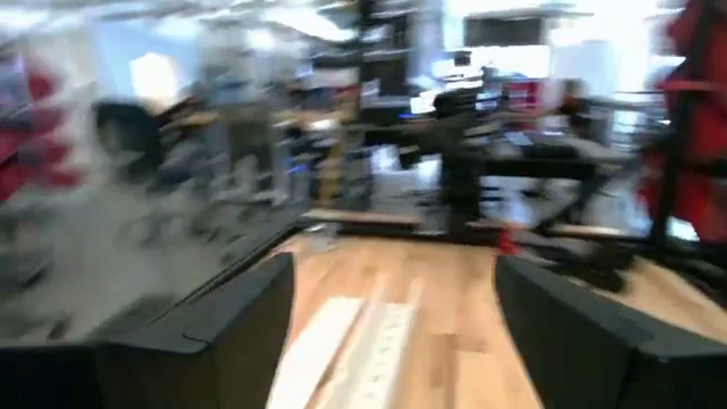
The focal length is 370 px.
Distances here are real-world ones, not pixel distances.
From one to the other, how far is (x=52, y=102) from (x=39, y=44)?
1.453ft

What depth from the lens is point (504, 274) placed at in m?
0.101

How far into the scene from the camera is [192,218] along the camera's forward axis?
3.073m

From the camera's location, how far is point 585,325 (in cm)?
7.0

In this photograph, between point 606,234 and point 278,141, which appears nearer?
point 606,234

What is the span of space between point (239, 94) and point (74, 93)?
142.6 centimetres

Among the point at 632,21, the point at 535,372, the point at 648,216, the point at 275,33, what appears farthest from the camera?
the point at 275,33

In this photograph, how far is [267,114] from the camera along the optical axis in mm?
2778

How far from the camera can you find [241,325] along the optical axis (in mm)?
69

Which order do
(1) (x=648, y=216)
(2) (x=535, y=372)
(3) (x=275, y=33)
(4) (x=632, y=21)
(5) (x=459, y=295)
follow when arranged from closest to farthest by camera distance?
(2) (x=535, y=372) < (5) (x=459, y=295) < (1) (x=648, y=216) < (4) (x=632, y=21) < (3) (x=275, y=33)

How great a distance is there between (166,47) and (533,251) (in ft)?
11.941

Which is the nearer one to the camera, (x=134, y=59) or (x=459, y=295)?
(x=459, y=295)

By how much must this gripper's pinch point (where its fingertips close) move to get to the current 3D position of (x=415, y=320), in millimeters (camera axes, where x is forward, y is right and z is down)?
(370, 54, 128)

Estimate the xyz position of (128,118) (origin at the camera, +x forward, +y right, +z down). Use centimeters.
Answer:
(296.8, -193.4, -73.0)

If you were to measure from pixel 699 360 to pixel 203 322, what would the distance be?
7.6 centimetres

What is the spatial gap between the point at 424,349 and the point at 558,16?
332.4 centimetres

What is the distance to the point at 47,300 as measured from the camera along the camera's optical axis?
204.4 centimetres

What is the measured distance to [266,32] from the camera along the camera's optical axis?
3.359 meters

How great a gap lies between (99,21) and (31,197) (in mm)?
1605

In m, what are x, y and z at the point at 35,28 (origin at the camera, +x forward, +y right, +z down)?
(2.880, -2.611, -1.417)

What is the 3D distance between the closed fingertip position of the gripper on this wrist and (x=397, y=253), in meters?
0.571

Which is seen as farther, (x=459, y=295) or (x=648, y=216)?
(x=648, y=216)

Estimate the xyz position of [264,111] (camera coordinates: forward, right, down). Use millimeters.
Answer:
(2795, -777, -734)

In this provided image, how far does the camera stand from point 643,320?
66 mm

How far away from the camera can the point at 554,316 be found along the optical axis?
0.079 meters

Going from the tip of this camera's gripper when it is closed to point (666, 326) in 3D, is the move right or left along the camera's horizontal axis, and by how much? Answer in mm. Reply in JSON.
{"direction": "right", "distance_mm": 43}

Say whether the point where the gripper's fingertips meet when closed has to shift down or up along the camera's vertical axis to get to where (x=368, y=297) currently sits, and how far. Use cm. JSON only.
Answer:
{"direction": "down", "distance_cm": 11.0}
